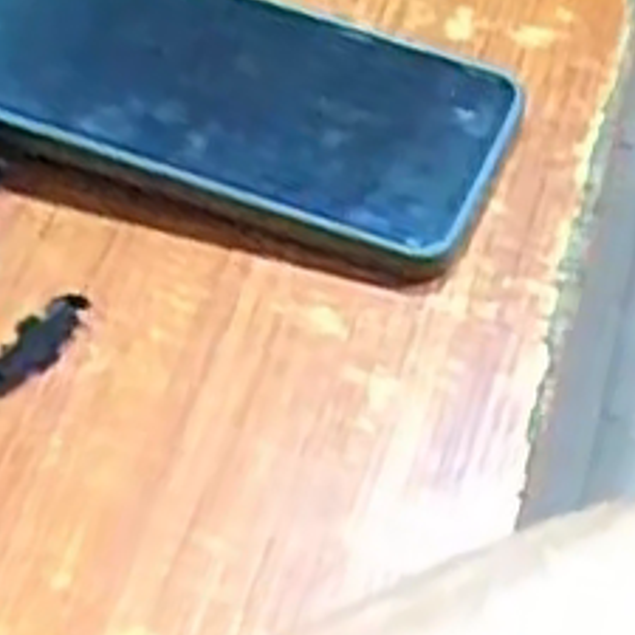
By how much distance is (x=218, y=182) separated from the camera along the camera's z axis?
17.43 inches

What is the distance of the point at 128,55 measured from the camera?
46.5 centimetres

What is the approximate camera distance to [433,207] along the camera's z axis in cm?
43.8

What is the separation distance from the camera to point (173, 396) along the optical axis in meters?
0.415

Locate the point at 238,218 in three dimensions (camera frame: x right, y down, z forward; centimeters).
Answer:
(-2.2, -2.7, 44.5)

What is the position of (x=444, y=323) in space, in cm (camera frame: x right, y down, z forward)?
(3.3, 0.1, 42.3)

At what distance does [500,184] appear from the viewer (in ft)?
1.485

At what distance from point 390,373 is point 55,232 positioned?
0.107 metres

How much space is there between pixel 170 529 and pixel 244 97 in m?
0.134

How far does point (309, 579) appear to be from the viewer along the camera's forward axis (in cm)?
37.8

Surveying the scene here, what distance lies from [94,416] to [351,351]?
0.068 m

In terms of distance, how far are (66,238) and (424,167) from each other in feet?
0.332

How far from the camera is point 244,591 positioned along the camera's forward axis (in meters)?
0.378

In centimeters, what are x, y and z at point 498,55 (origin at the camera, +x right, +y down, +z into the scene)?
(5.6, -8.1, 49.5)

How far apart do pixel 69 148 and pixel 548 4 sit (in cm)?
16.1

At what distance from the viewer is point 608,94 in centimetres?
47.3

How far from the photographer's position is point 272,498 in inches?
15.53

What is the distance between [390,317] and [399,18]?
0.417ft
